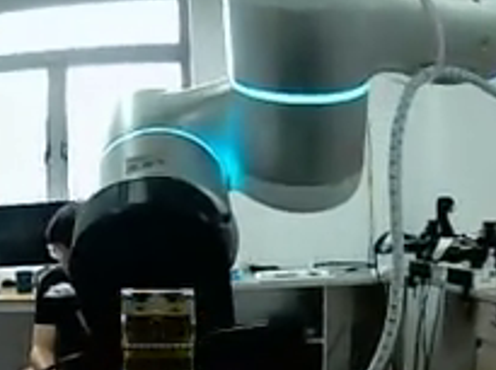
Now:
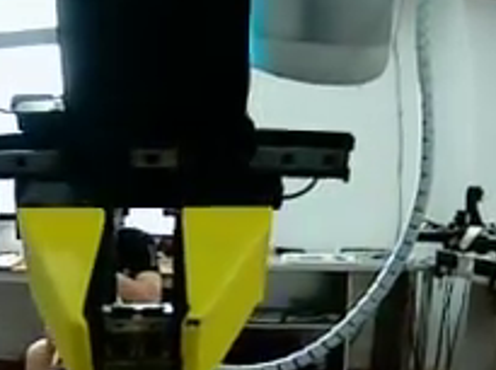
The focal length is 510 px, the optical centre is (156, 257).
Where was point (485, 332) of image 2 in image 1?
[461, 339]
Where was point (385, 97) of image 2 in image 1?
hidden
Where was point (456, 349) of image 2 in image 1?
[433, 356]
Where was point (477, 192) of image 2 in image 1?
[447, 202]
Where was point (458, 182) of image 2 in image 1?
[427, 193]
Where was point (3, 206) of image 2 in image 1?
out of view
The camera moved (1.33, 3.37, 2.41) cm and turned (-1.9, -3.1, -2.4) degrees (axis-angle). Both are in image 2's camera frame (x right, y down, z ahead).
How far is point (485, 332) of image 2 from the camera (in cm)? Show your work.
In image 1: (461, 339)
Lens distortion: too large to triangulate
Depth ≈ 190.8 cm
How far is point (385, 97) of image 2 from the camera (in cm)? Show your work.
In image 1: hidden, so can't triangulate
Depth ≈ 277.1 cm
